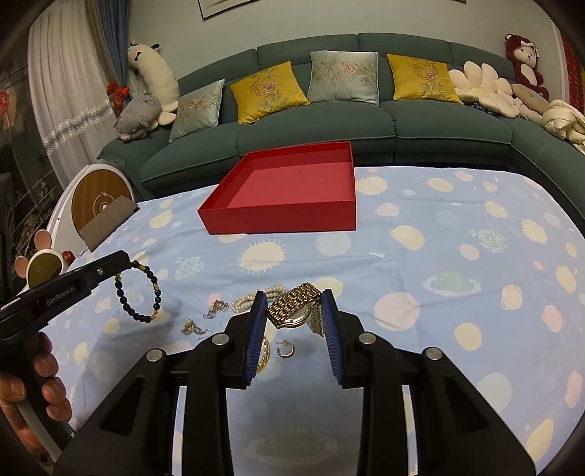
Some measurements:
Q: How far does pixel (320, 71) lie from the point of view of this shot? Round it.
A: 42 in
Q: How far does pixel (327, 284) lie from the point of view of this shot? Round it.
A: 10 in
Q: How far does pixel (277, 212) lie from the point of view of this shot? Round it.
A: 12 in
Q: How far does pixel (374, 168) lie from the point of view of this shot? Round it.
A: 17 in
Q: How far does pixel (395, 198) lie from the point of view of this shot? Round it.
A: 13 in
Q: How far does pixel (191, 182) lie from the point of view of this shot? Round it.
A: 44 in
